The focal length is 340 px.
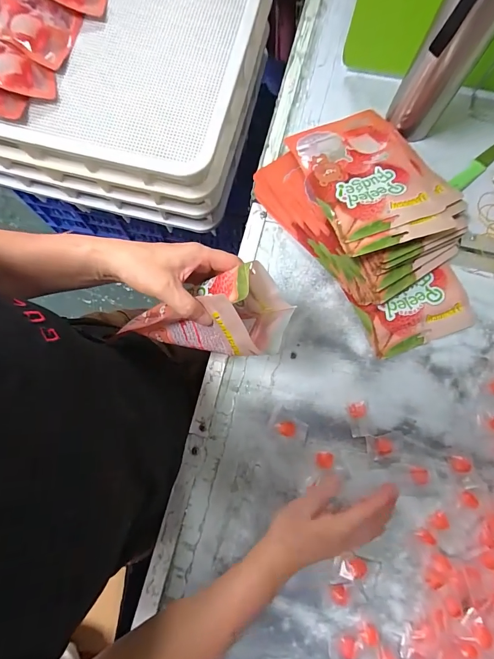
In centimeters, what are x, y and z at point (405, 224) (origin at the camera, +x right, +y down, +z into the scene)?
(21.5, -14.2, 46.8)

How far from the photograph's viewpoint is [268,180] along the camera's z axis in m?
0.53

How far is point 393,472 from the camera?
0.45 metres

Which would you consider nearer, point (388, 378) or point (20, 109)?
point (388, 378)

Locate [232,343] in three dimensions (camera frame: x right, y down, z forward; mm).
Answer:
(-14, 14, 349)

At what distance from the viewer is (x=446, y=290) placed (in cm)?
49.8

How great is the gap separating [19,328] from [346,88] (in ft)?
2.07

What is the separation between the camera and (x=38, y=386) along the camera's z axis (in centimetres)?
27.8

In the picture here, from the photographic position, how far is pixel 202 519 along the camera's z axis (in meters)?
0.44

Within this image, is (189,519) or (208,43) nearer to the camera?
(189,519)

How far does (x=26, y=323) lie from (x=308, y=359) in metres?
0.35

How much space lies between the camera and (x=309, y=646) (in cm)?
41.1

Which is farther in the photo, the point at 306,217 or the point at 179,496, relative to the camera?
the point at 306,217

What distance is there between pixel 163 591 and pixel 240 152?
768 mm

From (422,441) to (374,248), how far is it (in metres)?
0.27

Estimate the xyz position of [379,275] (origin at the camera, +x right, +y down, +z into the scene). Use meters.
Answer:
(0.184, -0.075, 0.480)

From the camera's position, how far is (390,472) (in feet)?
1.49

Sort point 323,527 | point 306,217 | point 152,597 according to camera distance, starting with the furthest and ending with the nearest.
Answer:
point 306,217, point 152,597, point 323,527

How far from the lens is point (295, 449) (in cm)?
45.8

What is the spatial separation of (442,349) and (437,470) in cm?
16.4

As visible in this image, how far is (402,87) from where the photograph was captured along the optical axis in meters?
0.51

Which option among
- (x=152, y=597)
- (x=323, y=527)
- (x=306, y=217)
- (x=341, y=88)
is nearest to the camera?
(x=323, y=527)
